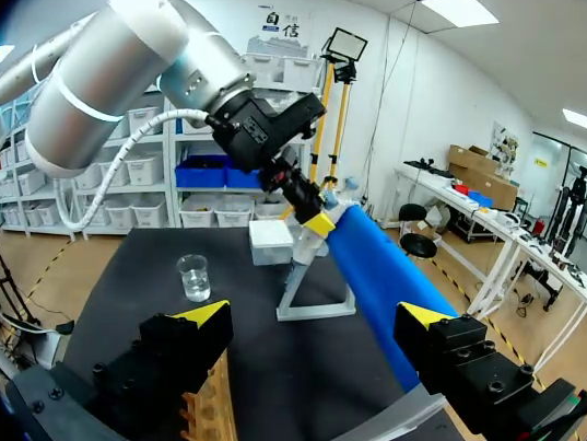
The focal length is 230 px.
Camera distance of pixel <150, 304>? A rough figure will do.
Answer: 411 mm
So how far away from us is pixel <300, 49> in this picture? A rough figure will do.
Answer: 1833 mm
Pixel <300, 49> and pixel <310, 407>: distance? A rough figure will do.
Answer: 2519 mm
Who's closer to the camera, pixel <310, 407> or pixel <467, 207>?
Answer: pixel <310, 407>
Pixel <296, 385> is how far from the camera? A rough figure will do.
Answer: 300 mm
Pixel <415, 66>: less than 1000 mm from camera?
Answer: nope
